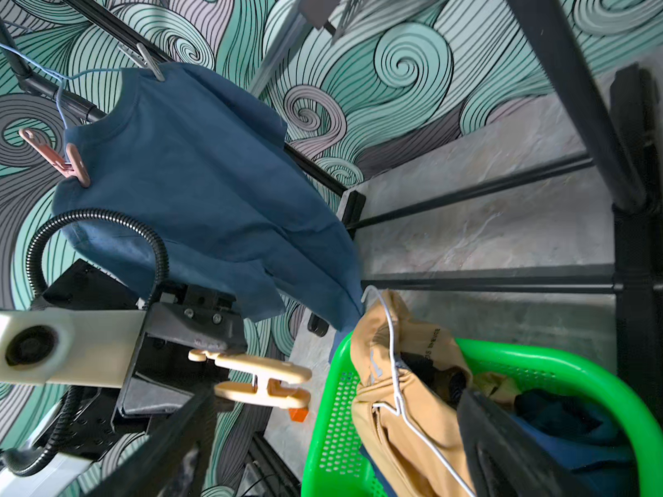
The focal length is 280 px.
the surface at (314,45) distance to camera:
55.9 centimeters
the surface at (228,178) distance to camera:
52.9 centimeters
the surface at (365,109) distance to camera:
65.9 centimeters
